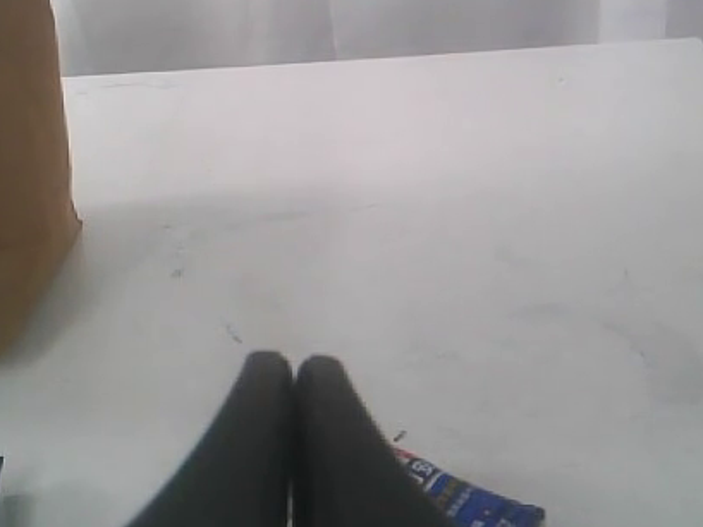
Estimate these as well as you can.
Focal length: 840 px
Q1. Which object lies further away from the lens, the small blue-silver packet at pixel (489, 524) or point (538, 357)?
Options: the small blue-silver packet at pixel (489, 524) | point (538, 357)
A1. point (538, 357)

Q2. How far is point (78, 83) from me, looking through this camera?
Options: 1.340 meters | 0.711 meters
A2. 0.711 meters

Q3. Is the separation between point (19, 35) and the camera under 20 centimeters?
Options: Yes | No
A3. No

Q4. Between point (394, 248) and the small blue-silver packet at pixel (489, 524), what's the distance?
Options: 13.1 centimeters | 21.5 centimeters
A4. 21.5 centimeters

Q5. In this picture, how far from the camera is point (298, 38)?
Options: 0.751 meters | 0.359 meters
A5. 0.751 meters

